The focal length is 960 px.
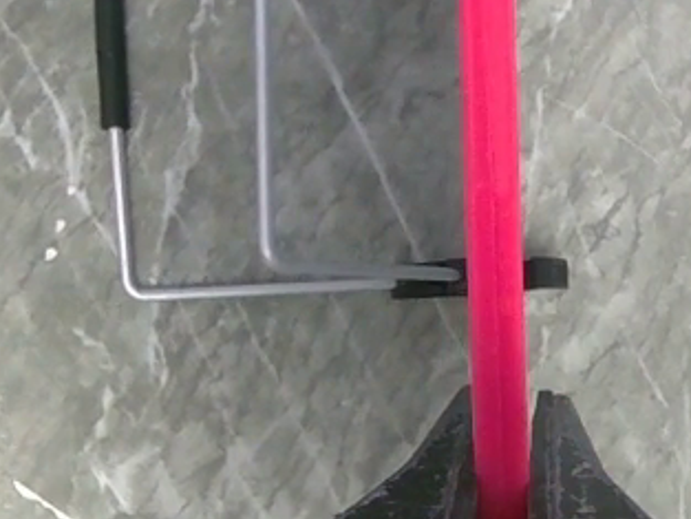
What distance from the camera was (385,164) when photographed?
1.327ft

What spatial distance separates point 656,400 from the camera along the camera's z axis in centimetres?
43.0

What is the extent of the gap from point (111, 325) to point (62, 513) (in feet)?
0.228

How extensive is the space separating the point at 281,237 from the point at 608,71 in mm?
170

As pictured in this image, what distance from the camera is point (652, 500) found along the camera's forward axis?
1.403 ft

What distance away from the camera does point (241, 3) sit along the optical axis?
394 millimetres

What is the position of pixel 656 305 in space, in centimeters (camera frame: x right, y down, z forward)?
(14.6, 2.2, 43.3)

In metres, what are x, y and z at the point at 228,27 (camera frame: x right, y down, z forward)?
(-0.042, -0.089, 0.392)

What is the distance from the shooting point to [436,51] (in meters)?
0.412

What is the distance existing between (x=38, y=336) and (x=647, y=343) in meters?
0.255

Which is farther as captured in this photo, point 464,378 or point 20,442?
point 464,378

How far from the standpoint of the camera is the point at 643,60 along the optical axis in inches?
17.20

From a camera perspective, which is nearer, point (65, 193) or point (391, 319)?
point (65, 193)

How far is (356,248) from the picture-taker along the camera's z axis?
1.314 feet

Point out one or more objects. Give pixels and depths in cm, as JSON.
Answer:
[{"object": "whiteboard", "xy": [486, 96], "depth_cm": 10.2}]

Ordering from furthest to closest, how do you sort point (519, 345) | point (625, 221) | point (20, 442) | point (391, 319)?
point (625, 221) → point (391, 319) → point (20, 442) → point (519, 345)

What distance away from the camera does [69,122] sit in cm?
37.7

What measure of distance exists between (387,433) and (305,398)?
0.122 feet
